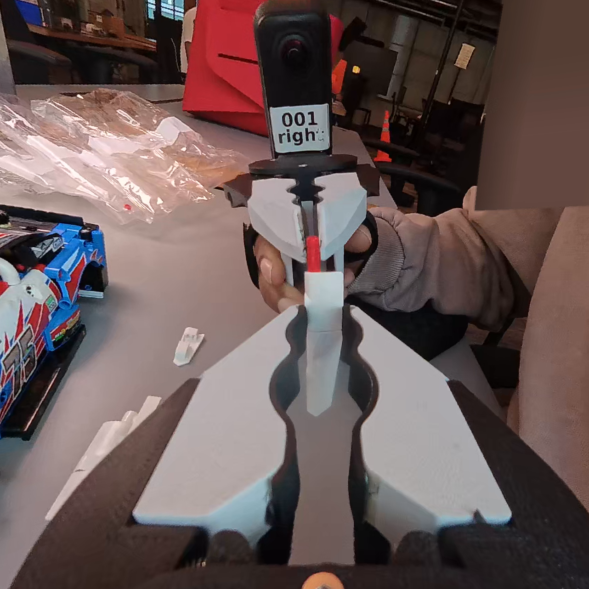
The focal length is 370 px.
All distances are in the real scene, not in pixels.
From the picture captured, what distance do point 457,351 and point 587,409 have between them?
0.493ft

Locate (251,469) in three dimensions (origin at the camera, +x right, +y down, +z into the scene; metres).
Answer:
(-0.008, 0.034, 0.069)

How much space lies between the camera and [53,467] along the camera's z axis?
0.612ft

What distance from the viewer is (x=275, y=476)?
6.7 cm

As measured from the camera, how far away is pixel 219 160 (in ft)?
1.952

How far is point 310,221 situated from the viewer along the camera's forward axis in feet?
0.792

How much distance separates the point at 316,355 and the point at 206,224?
15.53 inches

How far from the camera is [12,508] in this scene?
166mm

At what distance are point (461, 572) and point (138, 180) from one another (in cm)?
48.4

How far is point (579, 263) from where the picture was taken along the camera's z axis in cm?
23.6

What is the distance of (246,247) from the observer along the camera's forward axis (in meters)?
0.230

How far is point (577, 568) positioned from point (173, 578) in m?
0.060

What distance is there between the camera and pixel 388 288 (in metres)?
0.335

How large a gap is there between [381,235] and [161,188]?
0.279 m

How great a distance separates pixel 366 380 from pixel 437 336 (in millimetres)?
262

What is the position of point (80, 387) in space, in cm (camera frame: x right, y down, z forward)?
(-13.0, 5.9, 23.5)

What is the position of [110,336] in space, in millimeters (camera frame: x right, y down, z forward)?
(-133, 33, 282)

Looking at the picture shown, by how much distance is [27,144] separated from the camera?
448 millimetres
